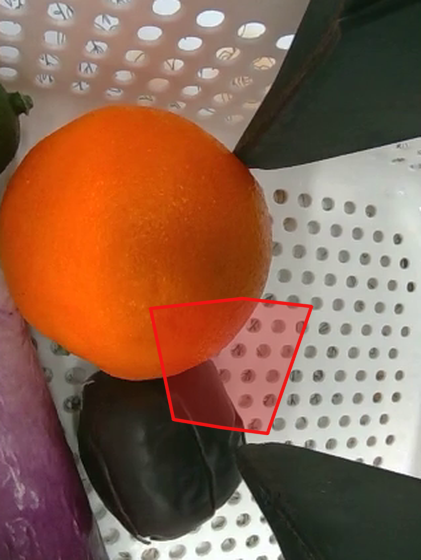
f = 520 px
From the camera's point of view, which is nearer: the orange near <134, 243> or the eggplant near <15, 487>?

orange

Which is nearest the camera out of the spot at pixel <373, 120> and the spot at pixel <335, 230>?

spot at pixel <373, 120>

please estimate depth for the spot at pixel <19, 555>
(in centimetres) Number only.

14.0

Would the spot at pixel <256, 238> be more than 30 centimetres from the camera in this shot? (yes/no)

no

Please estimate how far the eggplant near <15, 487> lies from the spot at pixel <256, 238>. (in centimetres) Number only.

9.6

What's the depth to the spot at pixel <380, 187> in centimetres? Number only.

23.7

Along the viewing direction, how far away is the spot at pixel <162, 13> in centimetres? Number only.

12.8

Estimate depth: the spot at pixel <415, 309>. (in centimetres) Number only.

25.3

